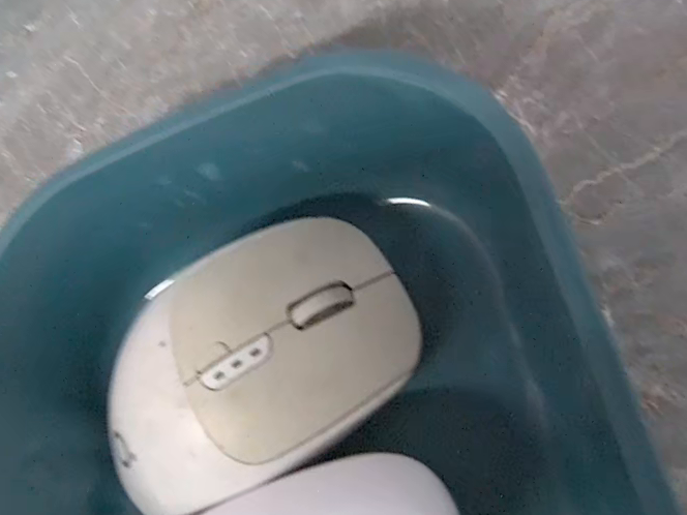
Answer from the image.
Input: Tell me how long the mouse @ (275, 339) is, end to end. (Unit: centimeters) Format: JSON
Output: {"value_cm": 9.7}
Input: What width must the gripper clear to close on the mouse @ (275, 339) in centimeters? Format: JSON
Output: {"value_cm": 6.1}
